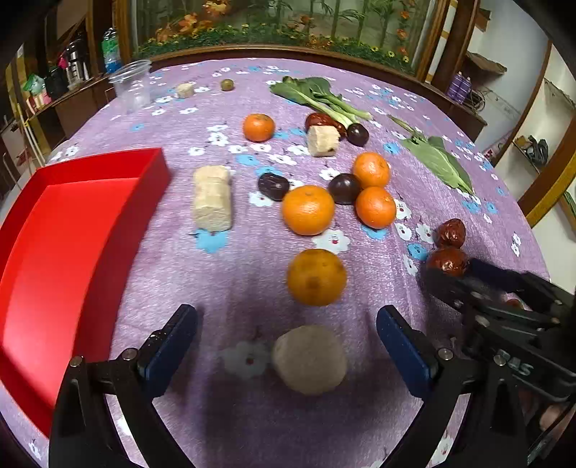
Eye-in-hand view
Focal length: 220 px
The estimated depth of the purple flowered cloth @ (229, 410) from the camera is 9.0 cm.
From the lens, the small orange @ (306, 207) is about 13.8 cm away.
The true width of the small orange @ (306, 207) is 3.5 cm.
